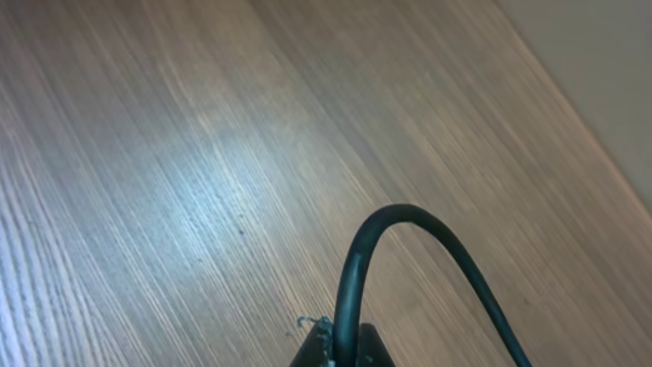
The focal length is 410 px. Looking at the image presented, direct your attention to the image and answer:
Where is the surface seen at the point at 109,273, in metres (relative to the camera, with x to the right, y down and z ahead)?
(-0.158, 0.066, 0.301)

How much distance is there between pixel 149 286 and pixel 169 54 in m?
0.21

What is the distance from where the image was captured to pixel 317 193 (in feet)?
1.16

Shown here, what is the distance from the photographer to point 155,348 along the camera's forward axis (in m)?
0.29

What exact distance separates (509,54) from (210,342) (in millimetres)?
426

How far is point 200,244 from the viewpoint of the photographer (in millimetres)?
319

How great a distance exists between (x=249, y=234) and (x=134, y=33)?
0.703 feet

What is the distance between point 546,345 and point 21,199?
439mm

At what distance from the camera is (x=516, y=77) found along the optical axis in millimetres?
446

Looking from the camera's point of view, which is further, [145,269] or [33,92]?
[33,92]

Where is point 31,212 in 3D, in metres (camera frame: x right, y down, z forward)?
(-0.217, 0.022, 0.308)

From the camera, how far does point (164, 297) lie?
0.30 metres

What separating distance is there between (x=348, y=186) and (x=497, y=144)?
167 mm

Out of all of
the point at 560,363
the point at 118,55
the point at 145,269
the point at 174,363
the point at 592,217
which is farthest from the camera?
the point at 592,217

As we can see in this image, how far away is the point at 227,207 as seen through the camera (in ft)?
1.10

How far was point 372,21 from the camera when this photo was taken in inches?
17.17

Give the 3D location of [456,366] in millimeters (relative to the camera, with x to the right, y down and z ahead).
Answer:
(106, 149, 318)

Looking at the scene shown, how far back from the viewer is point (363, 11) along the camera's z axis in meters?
0.44

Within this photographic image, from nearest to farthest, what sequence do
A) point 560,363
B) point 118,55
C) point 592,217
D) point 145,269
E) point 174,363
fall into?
point 174,363, point 145,269, point 560,363, point 118,55, point 592,217

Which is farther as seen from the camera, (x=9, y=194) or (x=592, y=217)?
(x=592, y=217)

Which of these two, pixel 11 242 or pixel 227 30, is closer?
pixel 11 242

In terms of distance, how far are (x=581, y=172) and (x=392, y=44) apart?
24.1cm

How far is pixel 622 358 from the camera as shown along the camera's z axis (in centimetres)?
34.5
